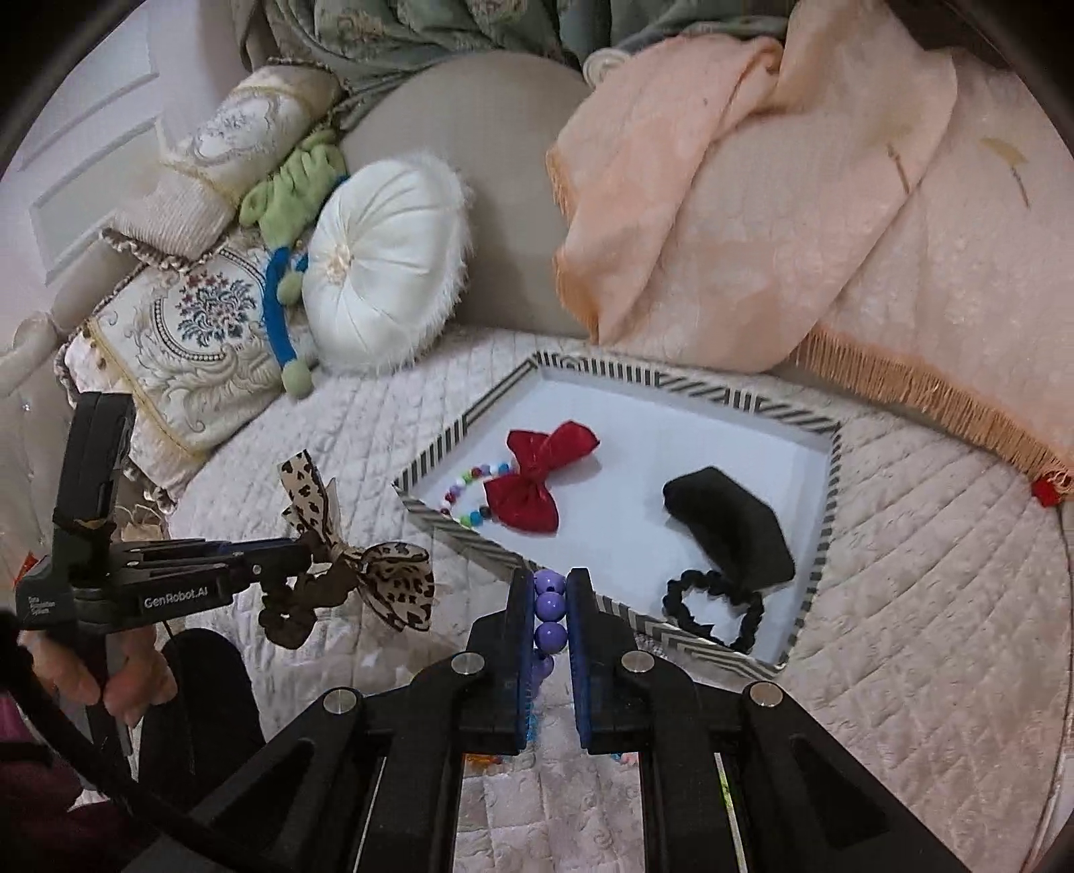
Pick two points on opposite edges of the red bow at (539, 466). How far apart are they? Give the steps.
True span ≈ 9.4 cm
Edge pixels: (510, 526), (560, 426)
Apparent span = √((560 − 510)² + (526 − 426)²) = 112 px
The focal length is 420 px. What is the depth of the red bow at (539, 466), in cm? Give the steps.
Distance = focal length × true span / apparent span = 420 × 9.4 / 112 = 35.2 cm
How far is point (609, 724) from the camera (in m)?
0.062
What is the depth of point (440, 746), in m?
0.052
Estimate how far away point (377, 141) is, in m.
0.558
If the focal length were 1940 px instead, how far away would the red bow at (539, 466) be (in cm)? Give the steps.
Distance = focal length × true span / apparent span = 1940 × 9.4 / 112 = 162.8 cm
